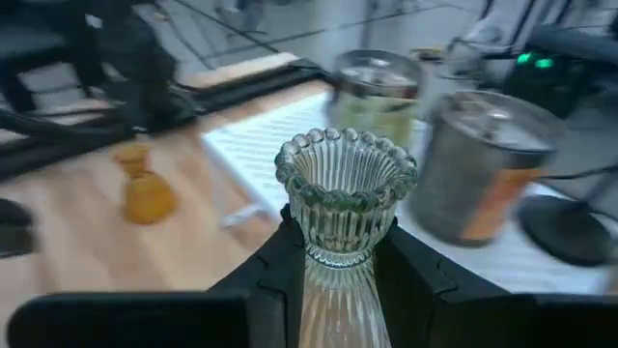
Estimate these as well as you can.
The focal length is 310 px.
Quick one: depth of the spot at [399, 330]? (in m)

0.078 m

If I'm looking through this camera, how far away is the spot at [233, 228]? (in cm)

40.4 cm

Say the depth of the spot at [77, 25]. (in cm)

71.1 cm

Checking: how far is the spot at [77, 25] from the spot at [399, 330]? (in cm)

92.1 cm

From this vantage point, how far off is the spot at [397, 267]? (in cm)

7.7 cm

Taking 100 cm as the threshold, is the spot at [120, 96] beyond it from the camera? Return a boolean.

false

